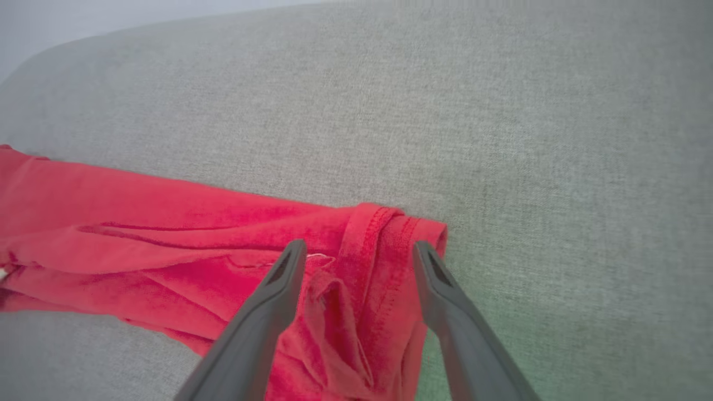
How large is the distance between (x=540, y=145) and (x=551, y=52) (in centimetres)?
8.6

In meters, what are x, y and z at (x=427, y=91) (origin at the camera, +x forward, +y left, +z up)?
(0.194, -0.051, 0.076)

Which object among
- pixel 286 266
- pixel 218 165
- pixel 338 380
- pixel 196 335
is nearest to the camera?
pixel 286 266

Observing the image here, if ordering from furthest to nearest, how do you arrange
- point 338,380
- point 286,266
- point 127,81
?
point 127,81 → point 338,380 → point 286,266

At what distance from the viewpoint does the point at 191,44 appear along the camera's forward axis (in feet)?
0.97

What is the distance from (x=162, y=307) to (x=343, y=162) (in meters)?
0.14

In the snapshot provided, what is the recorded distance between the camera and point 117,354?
0.17 metres

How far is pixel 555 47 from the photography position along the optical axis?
19.5cm

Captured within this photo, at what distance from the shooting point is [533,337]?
0.12 m

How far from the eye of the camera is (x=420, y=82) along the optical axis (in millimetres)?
200

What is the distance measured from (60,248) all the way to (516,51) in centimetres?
35.0

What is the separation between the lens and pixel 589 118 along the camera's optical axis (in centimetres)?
16.4

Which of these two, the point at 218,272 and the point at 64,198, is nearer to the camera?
the point at 218,272

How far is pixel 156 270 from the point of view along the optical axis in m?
0.16

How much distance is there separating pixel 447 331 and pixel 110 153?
30.5cm

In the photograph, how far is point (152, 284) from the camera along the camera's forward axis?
16.2cm

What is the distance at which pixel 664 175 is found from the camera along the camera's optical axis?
0.464ft

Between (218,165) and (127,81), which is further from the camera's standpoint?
(127,81)

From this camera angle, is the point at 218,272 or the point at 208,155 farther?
the point at 208,155

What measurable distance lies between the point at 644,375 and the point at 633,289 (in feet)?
0.12

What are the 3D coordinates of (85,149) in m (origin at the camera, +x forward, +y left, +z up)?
(0.252, 0.259, 0.047)

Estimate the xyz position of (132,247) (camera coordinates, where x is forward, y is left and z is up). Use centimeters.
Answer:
(16.7, 13.9, -3.0)

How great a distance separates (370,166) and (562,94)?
0.440 ft
